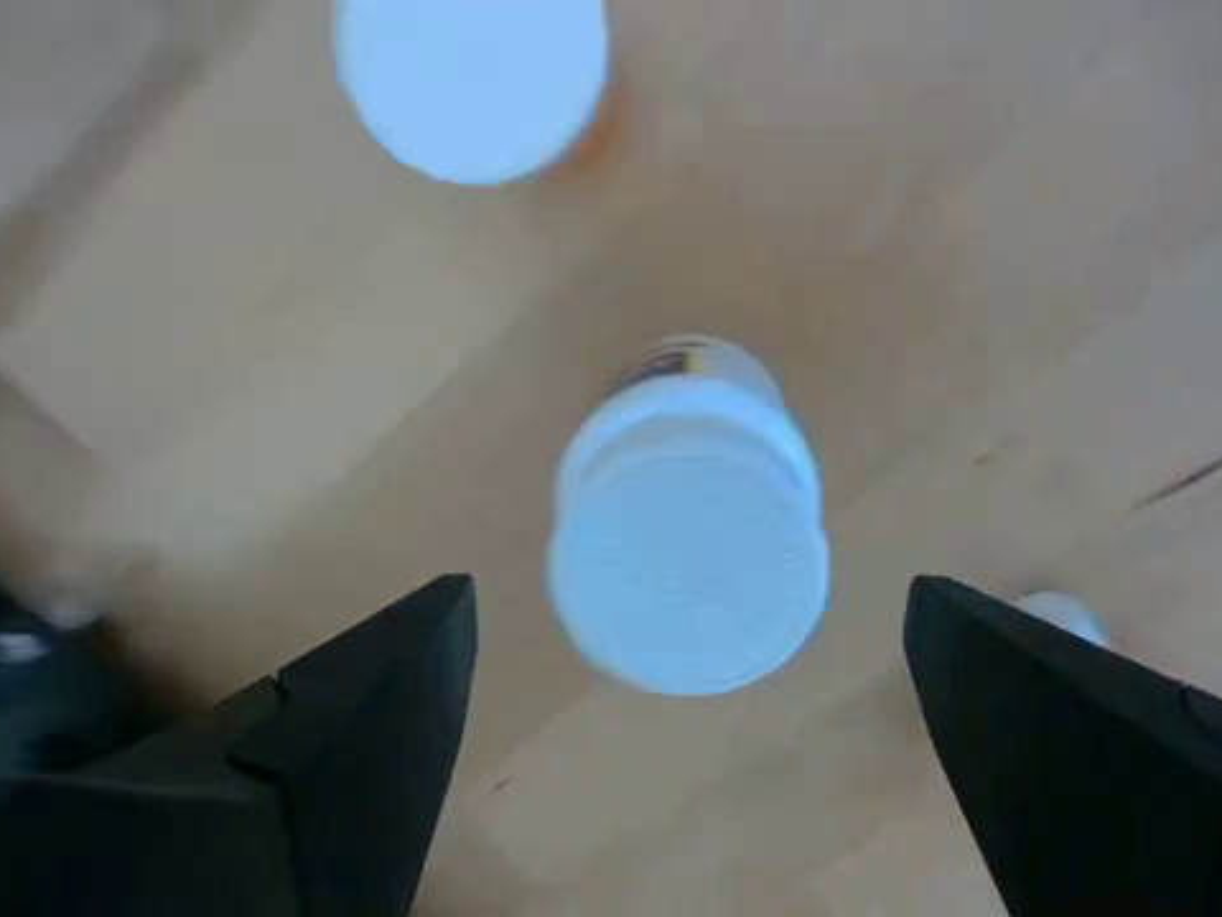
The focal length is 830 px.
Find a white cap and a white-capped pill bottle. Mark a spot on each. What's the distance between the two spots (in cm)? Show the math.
White cap: at (472, 82), depth ~ 14.0 cm
White-capped pill bottle: at (688, 533), depth ~ 12.9 cm
Offset in the image plane ~ 8.4 cm
Depth offset = 14.0 - 12.9 = 1.1 cm
Straight-line distance = sqrt(offset in the image plane**2 + depth offset**2) = sqrt(8.4**2 + 1.1**2) = 8.5 cm
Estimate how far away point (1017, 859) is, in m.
0.080
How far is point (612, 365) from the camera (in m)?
0.218
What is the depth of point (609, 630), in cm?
13.4
